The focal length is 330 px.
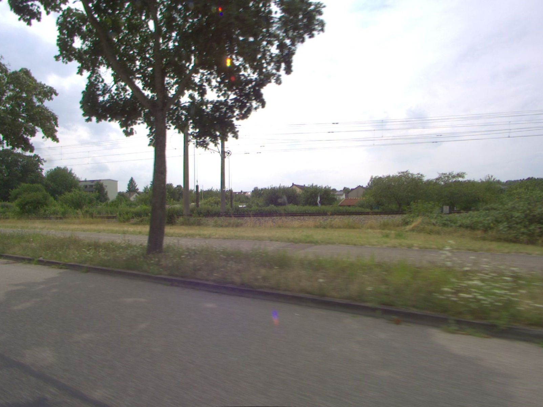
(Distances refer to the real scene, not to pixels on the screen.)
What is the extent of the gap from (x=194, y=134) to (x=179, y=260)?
4546 mm

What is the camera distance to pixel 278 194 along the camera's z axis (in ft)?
148

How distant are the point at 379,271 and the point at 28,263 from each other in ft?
31.1

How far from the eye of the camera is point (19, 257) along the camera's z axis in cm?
998

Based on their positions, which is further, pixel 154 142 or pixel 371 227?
pixel 371 227

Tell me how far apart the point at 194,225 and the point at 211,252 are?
15049mm

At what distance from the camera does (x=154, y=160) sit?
891 centimetres

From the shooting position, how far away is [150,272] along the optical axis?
7291 millimetres

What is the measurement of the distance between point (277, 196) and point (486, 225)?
2984 centimetres

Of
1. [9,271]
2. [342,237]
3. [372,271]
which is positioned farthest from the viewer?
[342,237]

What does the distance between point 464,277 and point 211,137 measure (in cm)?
814

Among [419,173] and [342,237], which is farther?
[419,173]

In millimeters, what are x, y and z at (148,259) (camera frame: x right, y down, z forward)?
(-3216, 1397, 8500)

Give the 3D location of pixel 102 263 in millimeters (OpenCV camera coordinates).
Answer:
(-4372, 1487, 8391)

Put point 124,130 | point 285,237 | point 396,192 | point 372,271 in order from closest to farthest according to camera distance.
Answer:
point 372,271 → point 124,130 → point 285,237 → point 396,192

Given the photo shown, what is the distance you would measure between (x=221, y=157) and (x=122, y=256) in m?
24.1

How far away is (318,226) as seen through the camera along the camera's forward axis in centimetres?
2135

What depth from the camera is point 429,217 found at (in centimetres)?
1963

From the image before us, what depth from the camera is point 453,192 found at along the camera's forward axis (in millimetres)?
38611

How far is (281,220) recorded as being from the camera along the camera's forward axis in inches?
883

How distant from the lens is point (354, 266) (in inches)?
294

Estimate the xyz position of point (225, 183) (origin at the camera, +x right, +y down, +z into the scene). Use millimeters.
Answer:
(-4603, -1888, 32936)

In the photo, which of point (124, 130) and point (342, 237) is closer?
point (124, 130)
